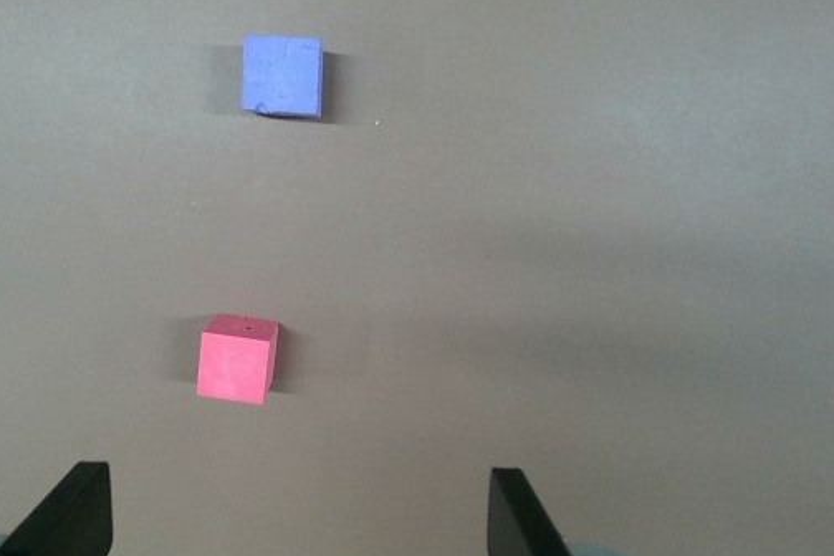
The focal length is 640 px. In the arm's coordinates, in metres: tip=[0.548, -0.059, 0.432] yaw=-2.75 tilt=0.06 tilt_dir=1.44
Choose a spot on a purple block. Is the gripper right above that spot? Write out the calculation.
Purple block: pixel (282, 65)
Spot straight below the gripper: (343, 265)
Error right in the picture ≈ -0.044 m
Error up in the picture ≈ 0.171 m
Picture right, in the arm's axes = (cos(yaw), sin(yaw)) = (cos(-2.75), sin(-2.75)) = (-0.924, -0.382)
Picture up, in the arm's axes = (-sin(yaw), cos(yaw)) = (0.382, -0.924)
Move = error right × picture right + error up × picture up = -0.044 × (-0.924, -0.382) + 0.171 × (0.382, -0.924) = (0.106, -0.141) m
New position = tip + move = (0.548, -0.059) + (0.106, -0.141) = (0.654, -0.200) m
Length of the move = √(0.106² + (-0.141)²) = 0.176 m
Lined up (within 0.02 m)? 0.176 ≥ 0.02, so no
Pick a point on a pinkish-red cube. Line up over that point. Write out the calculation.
Pinkish-red cube: pixel (239, 346)
Spot straight below the gripper: (343, 265)
Error right in the picture ≈ -0.089 m
Error up in the picture ≈ -0.062 m
Picture right, in the arm's axes = (cos(yaw), sin(yaw)) = (cos(-2.75), sin(-2.75)) = (-0.924, -0.382)
Picture up, in the arm's axes = (-sin(yaw), cos(yaw)) = (0.382, -0.924)
Move = error right × picture right + error up × picture up = -0.089 × (-0.924, -0.382) + (-0.062) × (0.382, -0.924) = (0.059, 0.091) m
New position = tip + move = (0.548, -0.059) + (0.059, 0.091) = (0.607, 0.032) m
Length of the move = √(0.059² + 0.091²) = 0.108 m
Lined up before the move (within 0.02 m)? 0.108 ≥ 0.02, so no
